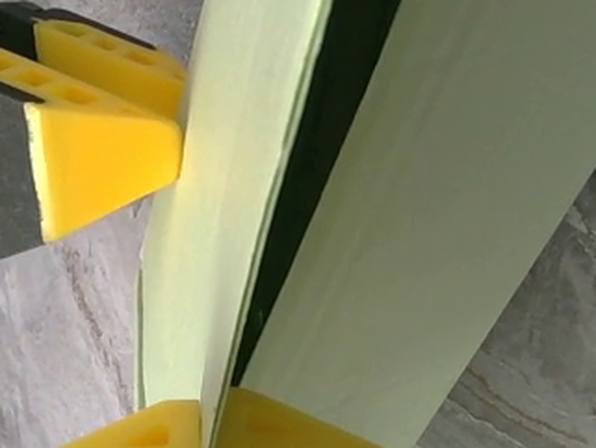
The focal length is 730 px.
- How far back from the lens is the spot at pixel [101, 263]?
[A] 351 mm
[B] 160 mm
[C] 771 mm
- A
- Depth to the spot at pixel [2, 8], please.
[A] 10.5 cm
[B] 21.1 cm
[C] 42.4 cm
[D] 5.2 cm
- B
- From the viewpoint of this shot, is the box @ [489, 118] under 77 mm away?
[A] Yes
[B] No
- B
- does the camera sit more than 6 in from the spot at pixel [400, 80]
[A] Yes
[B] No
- B
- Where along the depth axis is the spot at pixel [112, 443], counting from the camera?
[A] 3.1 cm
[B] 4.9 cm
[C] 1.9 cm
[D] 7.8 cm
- D
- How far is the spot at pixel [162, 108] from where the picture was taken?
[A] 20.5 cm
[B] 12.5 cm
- A
